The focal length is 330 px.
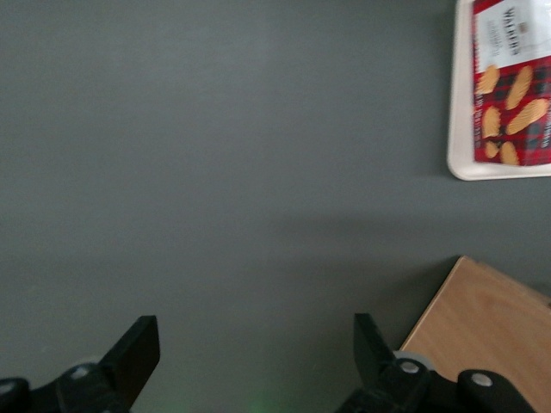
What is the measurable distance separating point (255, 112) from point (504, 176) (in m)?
0.377

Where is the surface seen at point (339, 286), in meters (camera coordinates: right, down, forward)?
(0.099, 0.123, 0.539)

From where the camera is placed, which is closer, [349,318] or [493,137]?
[493,137]

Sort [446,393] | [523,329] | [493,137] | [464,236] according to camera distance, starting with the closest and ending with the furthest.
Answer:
1. [446,393]
2. [523,329]
3. [493,137]
4. [464,236]

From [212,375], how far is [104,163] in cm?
39.6

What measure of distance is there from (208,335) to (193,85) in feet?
1.311

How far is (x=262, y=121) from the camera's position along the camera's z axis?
47.9 centimetres

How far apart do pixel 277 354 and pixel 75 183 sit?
1.398 ft

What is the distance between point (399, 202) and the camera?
19.88 inches

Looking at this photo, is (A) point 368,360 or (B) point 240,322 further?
(B) point 240,322

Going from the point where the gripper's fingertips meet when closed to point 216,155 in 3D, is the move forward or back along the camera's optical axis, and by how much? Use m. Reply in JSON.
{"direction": "forward", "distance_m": 0.328}

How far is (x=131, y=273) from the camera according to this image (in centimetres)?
53.7

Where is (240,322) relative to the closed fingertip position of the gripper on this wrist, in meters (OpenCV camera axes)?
(-0.050, 0.133, 0.393)

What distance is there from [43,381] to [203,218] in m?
0.425

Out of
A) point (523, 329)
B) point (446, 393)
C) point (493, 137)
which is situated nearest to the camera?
point (446, 393)

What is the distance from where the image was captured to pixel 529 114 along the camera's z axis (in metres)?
0.390

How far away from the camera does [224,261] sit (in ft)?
1.742

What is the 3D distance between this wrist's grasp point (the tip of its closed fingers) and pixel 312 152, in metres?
0.359

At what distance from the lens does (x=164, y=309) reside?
55.2 centimetres

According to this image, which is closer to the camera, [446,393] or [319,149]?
[446,393]

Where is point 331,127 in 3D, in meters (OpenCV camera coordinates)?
(0.078, -0.120, 0.481)

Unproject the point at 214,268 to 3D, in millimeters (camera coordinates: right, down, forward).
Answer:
(-101, 93, 534)

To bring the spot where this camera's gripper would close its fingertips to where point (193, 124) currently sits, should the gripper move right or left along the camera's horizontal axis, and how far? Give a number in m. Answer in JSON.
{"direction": "left", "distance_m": 0.110}

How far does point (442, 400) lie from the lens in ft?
0.316

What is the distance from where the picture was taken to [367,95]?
0.470 meters

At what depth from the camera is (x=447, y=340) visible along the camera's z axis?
0.466 meters

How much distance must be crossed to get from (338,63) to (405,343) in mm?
449
